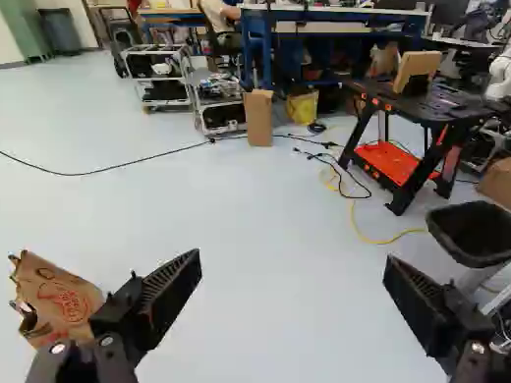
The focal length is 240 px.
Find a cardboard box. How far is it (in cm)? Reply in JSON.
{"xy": [258, 119], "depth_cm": 215.6}
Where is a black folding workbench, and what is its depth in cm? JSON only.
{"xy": [423, 107], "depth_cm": 130.4}
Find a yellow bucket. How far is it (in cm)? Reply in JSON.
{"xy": [303, 105], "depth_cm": 256.9}
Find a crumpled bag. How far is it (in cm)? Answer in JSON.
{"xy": [59, 303], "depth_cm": 82.7}
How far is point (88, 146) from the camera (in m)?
2.21
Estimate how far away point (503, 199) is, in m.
1.65
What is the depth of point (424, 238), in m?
1.40
